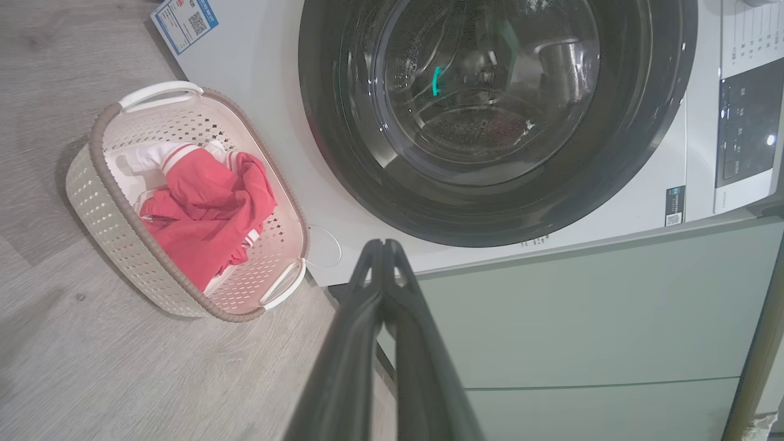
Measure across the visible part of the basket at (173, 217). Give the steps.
Physical size ≈ 26.1 cm
Edge pixels: (109, 258), (270, 157)
Size in pixels = √((270 − 109)² + (258 − 157)²) = 190 px
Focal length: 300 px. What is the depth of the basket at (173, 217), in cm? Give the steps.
Distance from the camera = focal length × physical size / size in pixels = 300 × 26.1 / 190 = 41.2 cm
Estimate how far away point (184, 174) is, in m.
0.414
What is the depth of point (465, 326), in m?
0.711
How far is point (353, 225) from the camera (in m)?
0.610
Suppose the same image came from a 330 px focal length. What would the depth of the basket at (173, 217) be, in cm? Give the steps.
Distance from the camera = focal length × physical size / size in pixels = 330 × 26.1 / 190 = 45.3 cm
